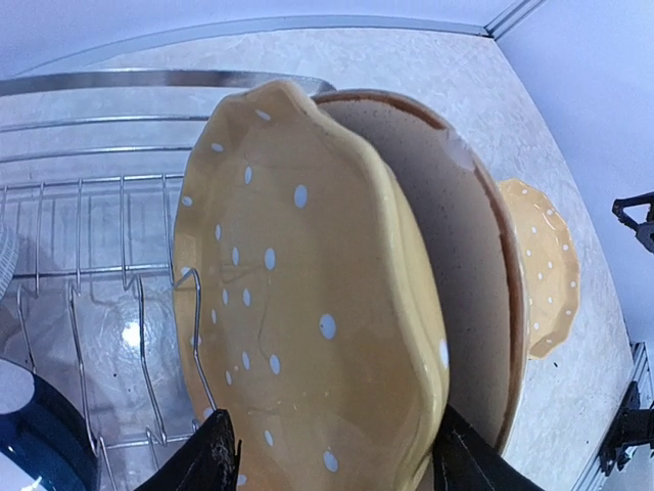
### Panning which way, right or left, would be a mistake if you want the plate at (x=548, y=253) centred in the shot?
left

### Turned upside down by a half turn, would the image show the plate at (x=548, y=253) in its left half?
yes

